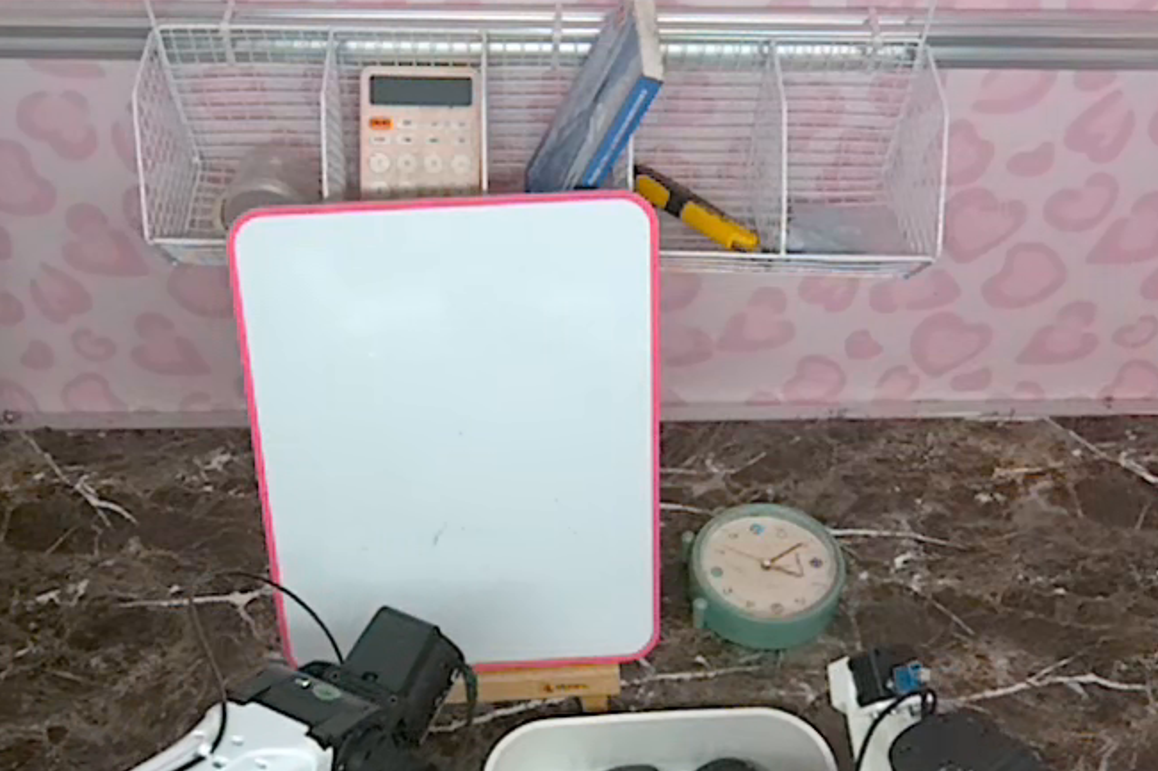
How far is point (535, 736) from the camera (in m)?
0.942
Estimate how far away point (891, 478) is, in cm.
118.7
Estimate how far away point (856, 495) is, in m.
1.177
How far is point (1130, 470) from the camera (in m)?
1.191
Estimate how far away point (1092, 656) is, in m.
1.058
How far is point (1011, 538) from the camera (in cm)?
114.1
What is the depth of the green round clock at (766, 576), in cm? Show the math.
Physical size ≈ 12.6 cm
Opposite edges: (766, 503), (766, 649)
Size in pixels = 649 - 503 = 146 px
Focal length ≈ 1330 px
Depth = focal length × physical size / size in pixels = 1330 × 12.6 / 146 = 114.8 cm
